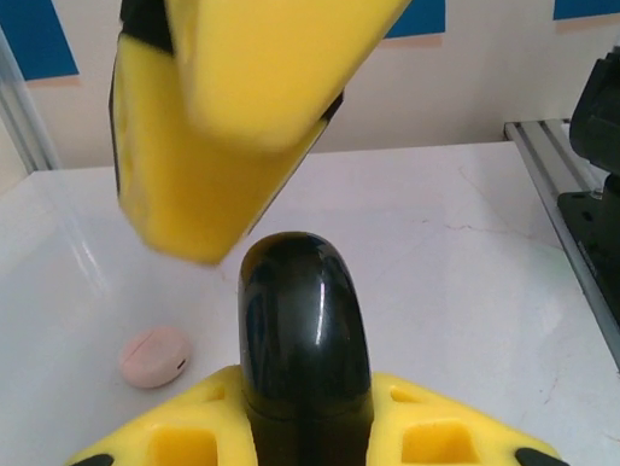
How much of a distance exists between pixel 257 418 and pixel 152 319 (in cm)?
34.8

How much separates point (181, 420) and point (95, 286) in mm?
417

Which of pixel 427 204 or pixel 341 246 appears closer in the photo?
pixel 341 246

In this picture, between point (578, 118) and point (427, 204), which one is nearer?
point (578, 118)

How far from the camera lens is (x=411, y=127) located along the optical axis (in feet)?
2.143

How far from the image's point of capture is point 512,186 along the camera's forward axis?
1.606 feet

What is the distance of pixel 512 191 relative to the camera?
1.576 ft

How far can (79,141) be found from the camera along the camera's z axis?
2.496 feet

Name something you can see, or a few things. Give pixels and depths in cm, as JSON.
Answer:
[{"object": "pale pink charging case", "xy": [156, 357], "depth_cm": 32.7}, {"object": "larger round black disc", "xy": [304, 347], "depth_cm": 6.8}]

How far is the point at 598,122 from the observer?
0.303m

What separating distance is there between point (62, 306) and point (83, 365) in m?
0.093

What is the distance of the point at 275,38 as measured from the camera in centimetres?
6.2

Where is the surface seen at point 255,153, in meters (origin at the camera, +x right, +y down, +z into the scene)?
(-0.008, -0.012, 0.072)

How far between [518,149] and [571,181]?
0.313ft

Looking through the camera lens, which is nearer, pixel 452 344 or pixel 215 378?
pixel 215 378

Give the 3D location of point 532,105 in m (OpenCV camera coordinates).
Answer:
(0.291, -0.166, 0.613)

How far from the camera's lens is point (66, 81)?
708mm

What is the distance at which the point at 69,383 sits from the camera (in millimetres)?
345
